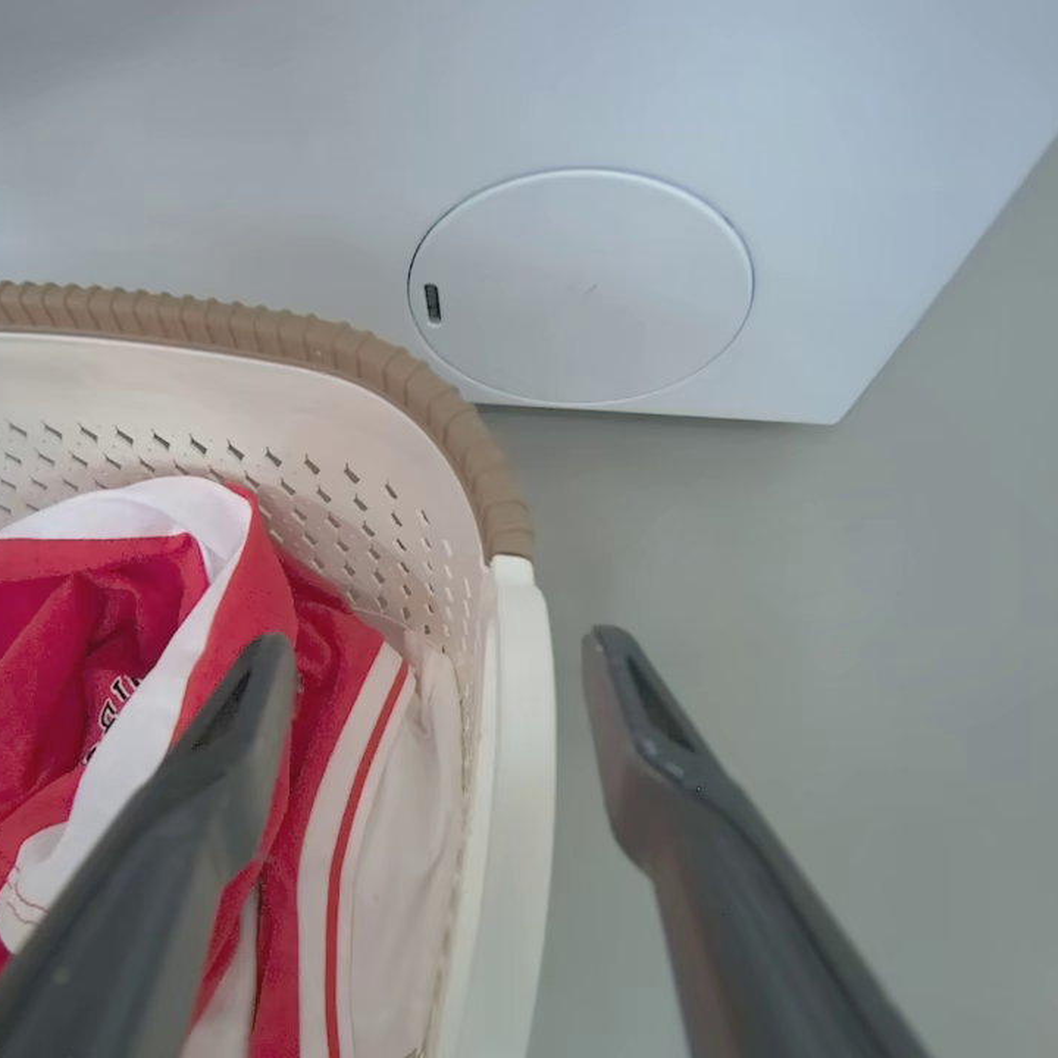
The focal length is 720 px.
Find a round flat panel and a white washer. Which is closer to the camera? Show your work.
Round flat panel: at (581, 285), depth ≈ 23.7 cm
White washer: at (75, 146), depth ≈ 21.2 cm
Depths: 21.2 < 23.7
Answer: white washer
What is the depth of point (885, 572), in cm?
27.4
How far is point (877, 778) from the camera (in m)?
0.251
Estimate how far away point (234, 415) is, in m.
0.201
